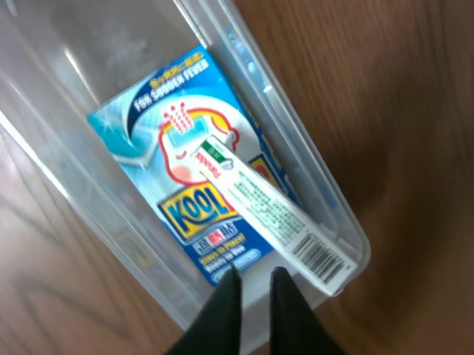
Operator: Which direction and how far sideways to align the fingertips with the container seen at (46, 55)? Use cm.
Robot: 16.1 centimetres left
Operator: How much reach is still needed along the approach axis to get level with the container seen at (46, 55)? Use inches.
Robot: 7.3 inches
